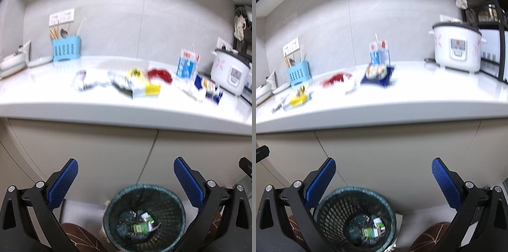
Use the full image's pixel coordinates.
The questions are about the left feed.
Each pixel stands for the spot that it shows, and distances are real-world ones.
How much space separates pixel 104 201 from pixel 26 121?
1.828 feet

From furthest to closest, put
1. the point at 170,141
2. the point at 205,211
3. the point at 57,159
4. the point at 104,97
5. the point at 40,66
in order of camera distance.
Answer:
the point at 40,66, the point at 57,159, the point at 170,141, the point at 104,97, the point at 205,211

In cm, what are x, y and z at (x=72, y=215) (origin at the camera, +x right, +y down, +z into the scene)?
(-34.8, 57.9, 55.4)

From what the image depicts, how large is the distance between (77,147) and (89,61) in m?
0.38

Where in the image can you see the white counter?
(87, 108)

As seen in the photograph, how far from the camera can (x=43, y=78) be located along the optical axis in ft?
0.88

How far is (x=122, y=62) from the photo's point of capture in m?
0.47

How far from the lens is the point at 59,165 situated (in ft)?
1.03

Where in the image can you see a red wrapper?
(159, 74)

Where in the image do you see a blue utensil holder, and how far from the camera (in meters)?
(66, 48), 0.472 meters

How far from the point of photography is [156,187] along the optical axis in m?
0.39

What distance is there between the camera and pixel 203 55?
539 millimetres

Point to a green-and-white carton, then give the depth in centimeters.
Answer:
(143, 226), 40.1 centimeters

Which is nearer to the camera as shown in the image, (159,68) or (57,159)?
(57,159)

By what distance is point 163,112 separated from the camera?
7.16 inches

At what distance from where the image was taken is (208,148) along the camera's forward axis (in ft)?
0.88

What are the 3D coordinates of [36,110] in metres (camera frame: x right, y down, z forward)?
(-0.165, -0.029, 0.173)

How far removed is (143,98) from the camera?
193 millimetres

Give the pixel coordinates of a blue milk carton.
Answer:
(187, 67)

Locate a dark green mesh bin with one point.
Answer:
[174, 205]

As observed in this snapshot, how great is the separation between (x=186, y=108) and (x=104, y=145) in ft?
0.60

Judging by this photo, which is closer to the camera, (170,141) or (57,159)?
(170,141)

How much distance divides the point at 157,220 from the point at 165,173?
31.3cm
